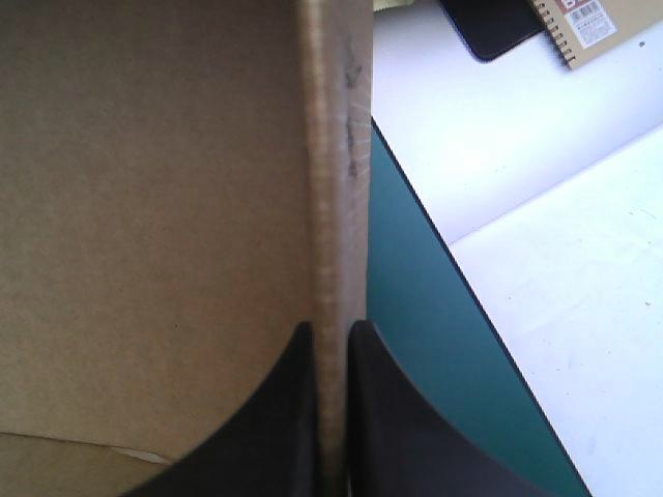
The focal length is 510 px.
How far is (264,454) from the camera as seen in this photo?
6.8 cm

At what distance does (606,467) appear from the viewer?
0.344m

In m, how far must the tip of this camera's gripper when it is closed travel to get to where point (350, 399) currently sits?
0.024

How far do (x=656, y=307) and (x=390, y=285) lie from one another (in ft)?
0.661

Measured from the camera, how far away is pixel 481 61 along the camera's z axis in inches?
15.49

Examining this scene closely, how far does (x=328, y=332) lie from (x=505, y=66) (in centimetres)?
35.0

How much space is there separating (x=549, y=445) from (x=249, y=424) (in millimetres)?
268

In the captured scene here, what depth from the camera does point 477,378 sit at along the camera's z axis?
0.291 m

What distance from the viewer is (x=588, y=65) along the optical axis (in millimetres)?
392

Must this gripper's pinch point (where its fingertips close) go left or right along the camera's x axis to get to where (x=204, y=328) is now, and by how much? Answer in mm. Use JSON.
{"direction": "left", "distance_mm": 52}

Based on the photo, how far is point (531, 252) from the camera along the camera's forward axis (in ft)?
1.198

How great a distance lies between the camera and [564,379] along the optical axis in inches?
13.90

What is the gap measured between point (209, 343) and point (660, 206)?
32.6cm

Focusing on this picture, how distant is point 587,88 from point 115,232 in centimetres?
35.2

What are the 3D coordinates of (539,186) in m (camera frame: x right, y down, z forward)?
(0.156, -0.028, 0.383)

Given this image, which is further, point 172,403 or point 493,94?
point 493,94

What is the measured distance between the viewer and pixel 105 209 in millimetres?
204

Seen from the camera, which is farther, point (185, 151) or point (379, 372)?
point (185, 151)

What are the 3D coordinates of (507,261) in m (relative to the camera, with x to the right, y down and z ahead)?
(0.126, 0.026, 0.364)

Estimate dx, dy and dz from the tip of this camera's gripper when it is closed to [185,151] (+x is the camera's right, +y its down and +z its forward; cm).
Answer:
(-5.4, -5.9, 6.6)

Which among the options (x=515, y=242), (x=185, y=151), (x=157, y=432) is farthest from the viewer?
(x=515, y=242)

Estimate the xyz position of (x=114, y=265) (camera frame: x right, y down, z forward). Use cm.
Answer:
(-8.8, 1.7, 20.9)

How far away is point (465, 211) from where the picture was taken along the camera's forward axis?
1.246 feet

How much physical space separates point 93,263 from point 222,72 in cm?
9.8

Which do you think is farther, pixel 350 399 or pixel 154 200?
pixel 154 200

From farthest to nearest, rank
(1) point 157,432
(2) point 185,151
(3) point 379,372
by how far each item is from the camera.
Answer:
(1) point 157,432
(2) point 185,151
(3) point 379,372

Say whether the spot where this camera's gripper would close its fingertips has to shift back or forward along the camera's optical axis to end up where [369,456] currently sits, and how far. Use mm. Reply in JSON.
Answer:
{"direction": "back", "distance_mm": 51}
